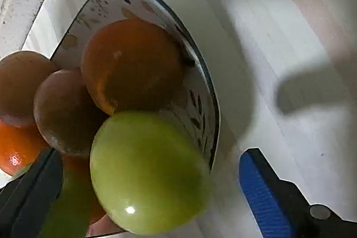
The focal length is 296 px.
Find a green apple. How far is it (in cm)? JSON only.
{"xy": [150, 173], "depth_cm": 12.6}
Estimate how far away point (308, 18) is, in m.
0.13
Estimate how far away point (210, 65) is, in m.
0.18
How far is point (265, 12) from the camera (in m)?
0.15
